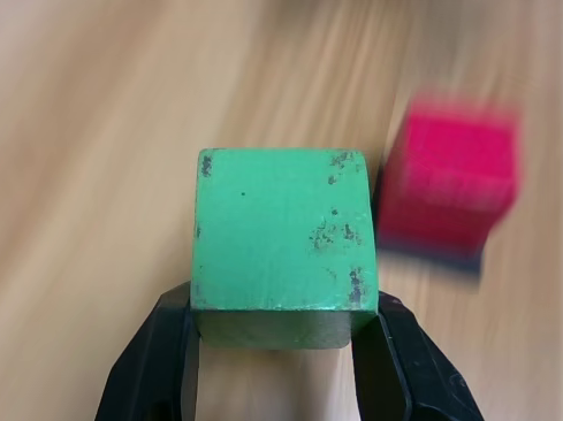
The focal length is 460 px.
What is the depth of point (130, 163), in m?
0.201
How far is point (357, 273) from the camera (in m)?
0.092
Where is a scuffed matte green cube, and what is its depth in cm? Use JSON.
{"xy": [284, 230], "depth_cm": 9.5}
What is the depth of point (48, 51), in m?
0.234
